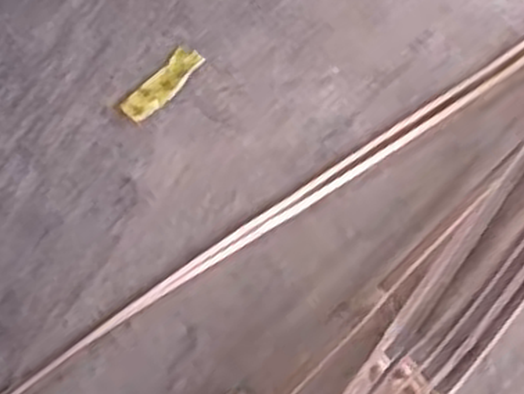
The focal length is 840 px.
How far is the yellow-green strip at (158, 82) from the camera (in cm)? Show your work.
Opposite edges: (127, 118), (197, 51)
True size ~ 10.1 cm
Size in the image = sqrt((197 - 127)**2 + (118 - 51)**2) = 97 px
Distance from the camera = focal length * true size / size in the image = 840 * 10.1 / 97 = 87.5 cm
